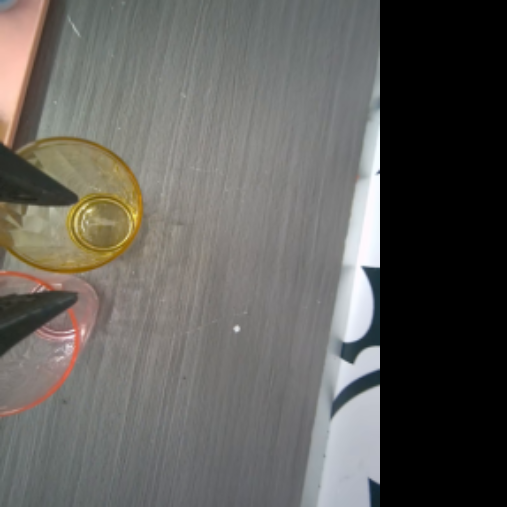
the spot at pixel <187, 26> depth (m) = 0.23
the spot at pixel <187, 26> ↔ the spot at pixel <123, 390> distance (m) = 0.40
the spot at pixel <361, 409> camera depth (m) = 0.24
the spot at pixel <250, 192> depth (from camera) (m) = 0.24
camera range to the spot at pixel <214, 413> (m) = 0.23
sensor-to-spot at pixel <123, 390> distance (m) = 0.22
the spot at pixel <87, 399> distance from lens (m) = 0.22
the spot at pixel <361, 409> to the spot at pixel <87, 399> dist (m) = 0.28
